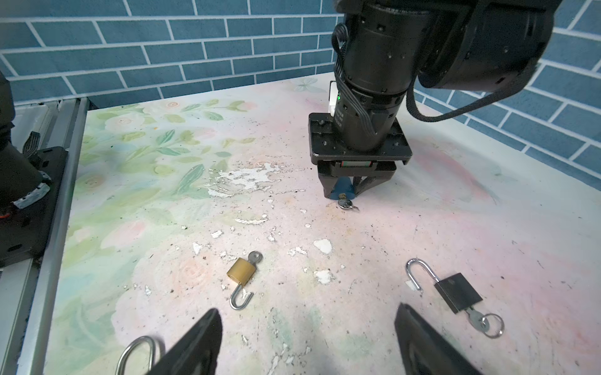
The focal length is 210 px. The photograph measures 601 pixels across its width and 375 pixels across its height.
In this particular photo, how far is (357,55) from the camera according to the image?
15.5 centimetres

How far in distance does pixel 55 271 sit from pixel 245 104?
0.399 meters

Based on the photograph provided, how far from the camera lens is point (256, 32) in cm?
56.0

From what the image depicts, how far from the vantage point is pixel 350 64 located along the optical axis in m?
0.163

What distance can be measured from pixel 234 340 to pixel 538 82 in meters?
0.620

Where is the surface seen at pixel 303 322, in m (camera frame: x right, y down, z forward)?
(-0.003, 0.108, 0.193)

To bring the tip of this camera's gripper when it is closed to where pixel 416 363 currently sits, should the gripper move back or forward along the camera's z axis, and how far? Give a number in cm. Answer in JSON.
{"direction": "back", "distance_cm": 1.7}

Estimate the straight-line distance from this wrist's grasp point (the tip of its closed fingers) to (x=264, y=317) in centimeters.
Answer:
11.9

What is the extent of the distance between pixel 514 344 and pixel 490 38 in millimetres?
240

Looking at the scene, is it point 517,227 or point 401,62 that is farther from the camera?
point 517,227

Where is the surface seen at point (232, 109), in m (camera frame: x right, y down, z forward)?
(-0.161, -0.180, 0.466)

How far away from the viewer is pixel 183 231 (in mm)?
249

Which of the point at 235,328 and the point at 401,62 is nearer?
the point at 401,62

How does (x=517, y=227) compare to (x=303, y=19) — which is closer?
(x=517, y=227)

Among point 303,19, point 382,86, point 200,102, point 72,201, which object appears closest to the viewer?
point 382,86

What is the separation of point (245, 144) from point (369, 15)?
285 millimetres

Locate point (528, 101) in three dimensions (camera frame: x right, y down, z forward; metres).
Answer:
(0.432, -0.174, 0.410)

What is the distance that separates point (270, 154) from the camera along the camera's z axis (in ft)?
1.189

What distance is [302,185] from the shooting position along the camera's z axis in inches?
12.41

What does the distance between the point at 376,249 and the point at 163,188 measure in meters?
0.294

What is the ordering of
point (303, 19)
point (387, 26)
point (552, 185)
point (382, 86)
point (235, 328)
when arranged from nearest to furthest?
point (387, 26) → point (382, 86) → point (235, 328) → point (552, 185) → point (303, 19)

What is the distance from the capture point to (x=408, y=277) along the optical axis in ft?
0.751

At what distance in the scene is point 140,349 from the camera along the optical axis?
0.566ft

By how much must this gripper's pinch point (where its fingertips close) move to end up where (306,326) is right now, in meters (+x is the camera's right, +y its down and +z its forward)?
(0.001, 0.060, 0.097)

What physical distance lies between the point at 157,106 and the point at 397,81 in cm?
49.9

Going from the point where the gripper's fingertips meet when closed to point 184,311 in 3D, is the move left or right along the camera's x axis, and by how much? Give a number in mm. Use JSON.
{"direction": "left", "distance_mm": 110}

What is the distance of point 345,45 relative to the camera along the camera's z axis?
0.168m
